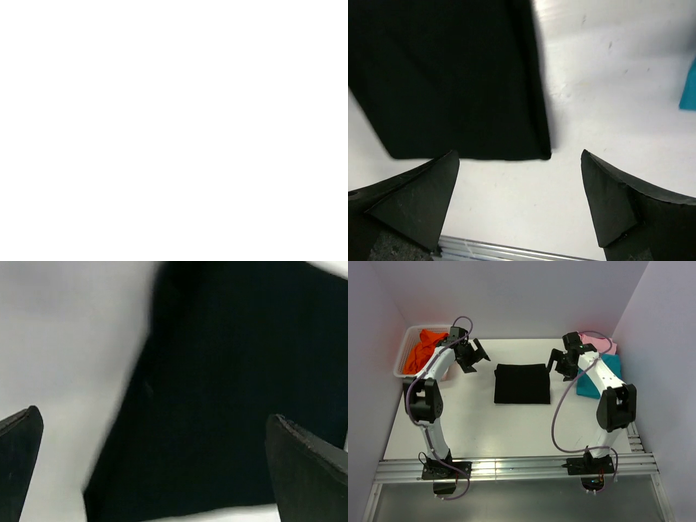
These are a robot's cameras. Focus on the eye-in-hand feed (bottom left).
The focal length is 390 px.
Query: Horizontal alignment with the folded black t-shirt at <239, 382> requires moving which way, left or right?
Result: Hmm, right.
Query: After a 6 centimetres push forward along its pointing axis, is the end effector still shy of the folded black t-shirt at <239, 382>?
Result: yes
